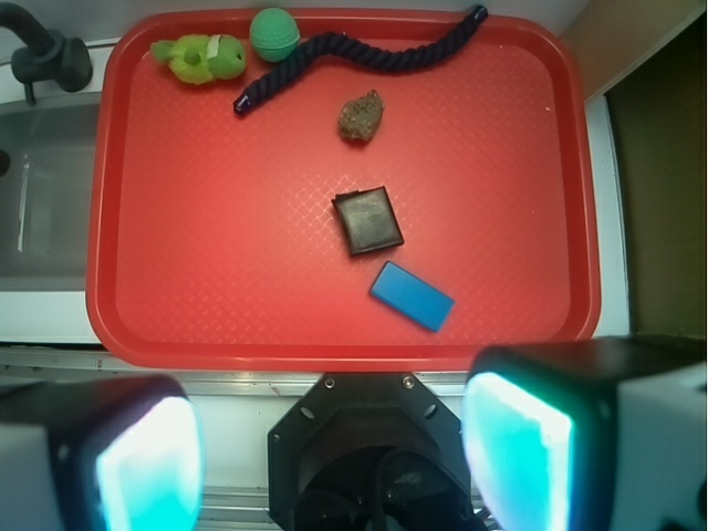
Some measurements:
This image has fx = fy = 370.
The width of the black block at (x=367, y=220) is 1.6 inches.
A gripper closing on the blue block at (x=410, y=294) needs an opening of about 1.2 inches.
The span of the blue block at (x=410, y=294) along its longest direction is 2.4 inches.
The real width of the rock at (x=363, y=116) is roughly 1.6 inches.
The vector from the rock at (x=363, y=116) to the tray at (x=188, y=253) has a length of 6.9 inches.
